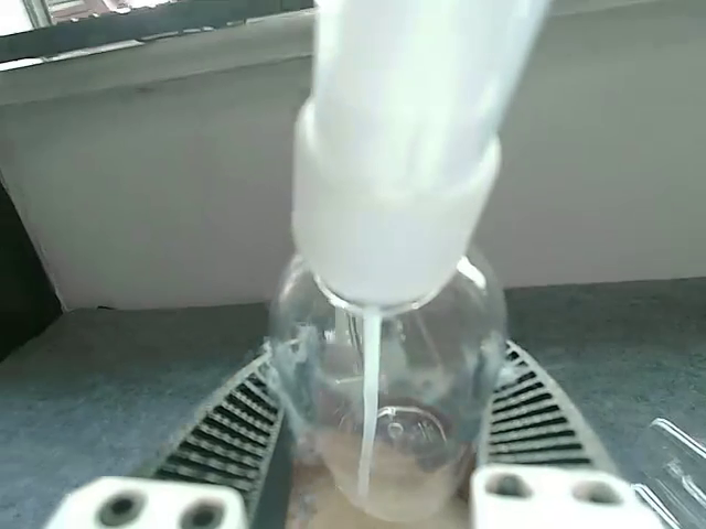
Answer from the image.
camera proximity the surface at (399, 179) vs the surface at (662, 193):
the surface at (399, 179)
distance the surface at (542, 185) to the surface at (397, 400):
386mm
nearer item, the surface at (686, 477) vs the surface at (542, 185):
the surface at (686, 477)
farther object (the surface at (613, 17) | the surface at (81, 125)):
the surface at (81, 125)
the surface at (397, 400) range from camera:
103mm
